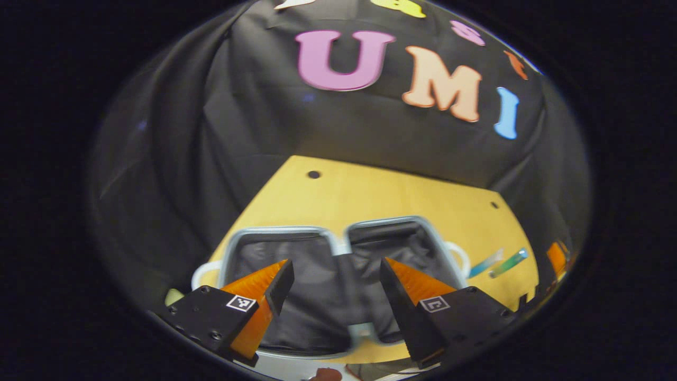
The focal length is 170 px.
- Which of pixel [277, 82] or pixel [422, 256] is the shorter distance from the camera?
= pixel [422, 256]
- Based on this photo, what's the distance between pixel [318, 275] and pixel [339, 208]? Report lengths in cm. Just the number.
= 24.6
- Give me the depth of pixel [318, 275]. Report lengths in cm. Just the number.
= 25.9
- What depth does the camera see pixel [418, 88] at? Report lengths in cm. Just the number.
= 41.4
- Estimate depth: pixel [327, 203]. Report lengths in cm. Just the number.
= 48.5
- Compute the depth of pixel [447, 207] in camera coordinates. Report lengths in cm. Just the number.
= 51.8
